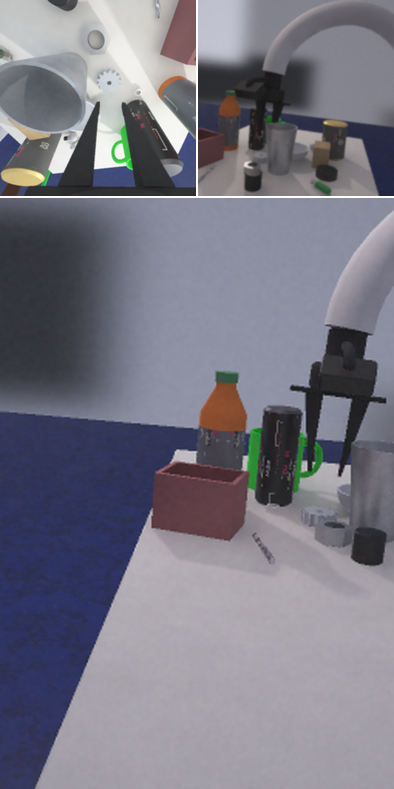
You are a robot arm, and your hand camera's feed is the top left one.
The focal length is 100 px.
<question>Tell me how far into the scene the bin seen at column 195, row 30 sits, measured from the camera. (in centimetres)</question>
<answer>around 10.2 cm</answer>
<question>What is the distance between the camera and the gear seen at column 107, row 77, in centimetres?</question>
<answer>around 17.9 cm</answer>
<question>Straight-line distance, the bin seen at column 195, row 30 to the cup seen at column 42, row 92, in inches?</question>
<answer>around 7.9 in</answer>
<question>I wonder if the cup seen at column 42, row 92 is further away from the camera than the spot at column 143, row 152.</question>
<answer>yes</answer>
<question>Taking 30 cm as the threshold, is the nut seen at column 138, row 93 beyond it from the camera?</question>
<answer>no</answer>
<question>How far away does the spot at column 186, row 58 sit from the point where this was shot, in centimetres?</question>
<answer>around 11.2 cm</answer>
